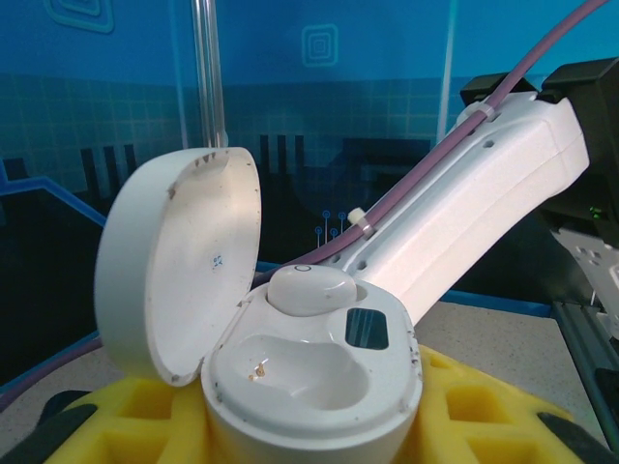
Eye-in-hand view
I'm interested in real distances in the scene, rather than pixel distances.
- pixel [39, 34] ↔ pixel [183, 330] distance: 65 cm.
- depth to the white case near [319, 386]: 6 cm.
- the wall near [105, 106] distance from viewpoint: 63 cm.
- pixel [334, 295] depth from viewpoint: 8 cm.
